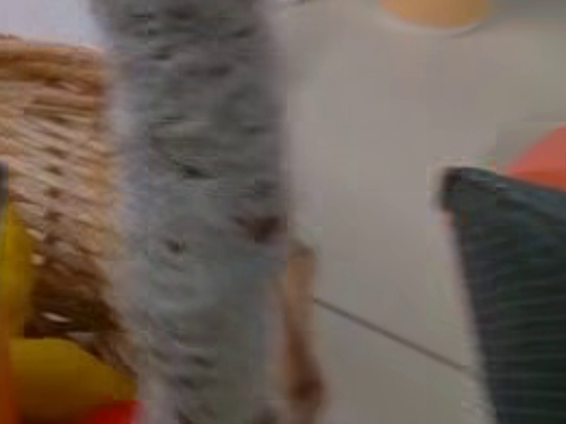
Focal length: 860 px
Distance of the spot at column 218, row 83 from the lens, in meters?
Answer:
0.065
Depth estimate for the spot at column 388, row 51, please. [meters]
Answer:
0.442
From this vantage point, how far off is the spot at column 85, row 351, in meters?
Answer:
0.240
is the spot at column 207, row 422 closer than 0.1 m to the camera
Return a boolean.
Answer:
true
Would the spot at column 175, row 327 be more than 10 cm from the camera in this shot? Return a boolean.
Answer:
false
